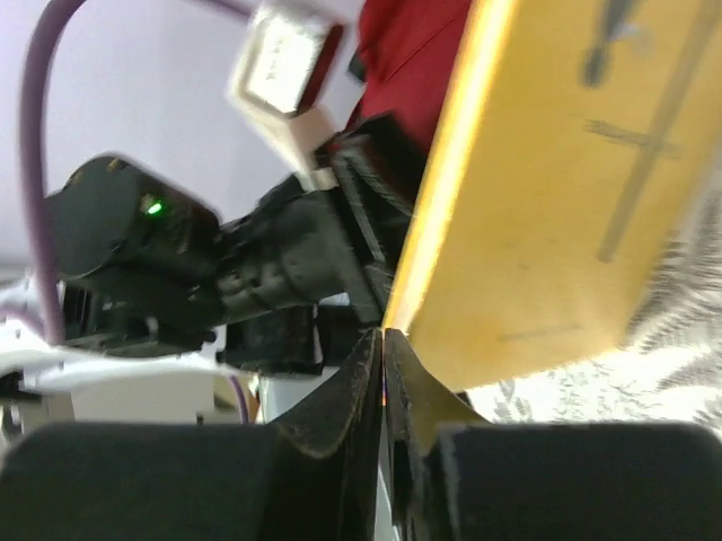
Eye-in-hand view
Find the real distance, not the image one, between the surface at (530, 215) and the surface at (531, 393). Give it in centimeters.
Approx. 17.5 centimetres.
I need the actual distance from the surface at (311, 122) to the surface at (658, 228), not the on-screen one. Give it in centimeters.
Approx. 15.9 centimetres.
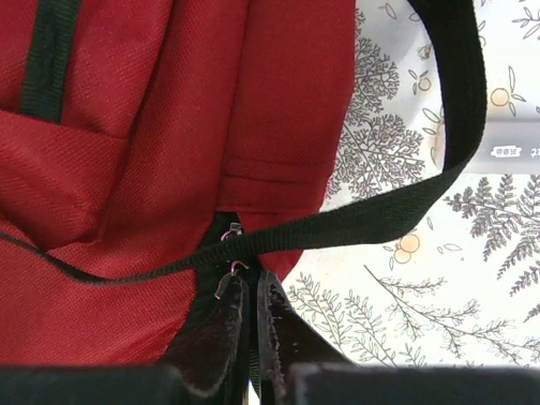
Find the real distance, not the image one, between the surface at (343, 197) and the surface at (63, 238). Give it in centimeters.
Approx. 12.9 centimetres.
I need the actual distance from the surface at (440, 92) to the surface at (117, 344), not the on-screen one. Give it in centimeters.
Approx. 17.7 centimetres.
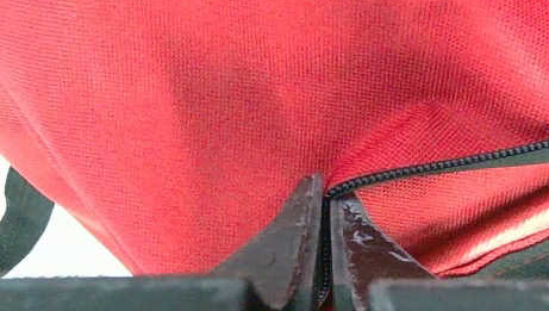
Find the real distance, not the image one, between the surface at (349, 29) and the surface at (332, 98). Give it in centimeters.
Approx. 2.0 centimetres.
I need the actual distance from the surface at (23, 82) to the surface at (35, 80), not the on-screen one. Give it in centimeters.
Approx. 0.6 centimetres.
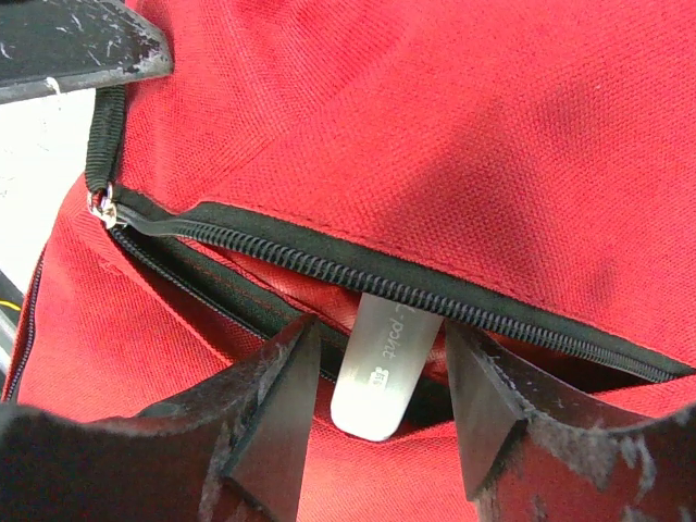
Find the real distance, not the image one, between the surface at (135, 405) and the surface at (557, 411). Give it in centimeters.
Approx. 15.0 centimetres.
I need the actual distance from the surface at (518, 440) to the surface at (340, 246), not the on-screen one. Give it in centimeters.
Approx. 5.3 centimetres.
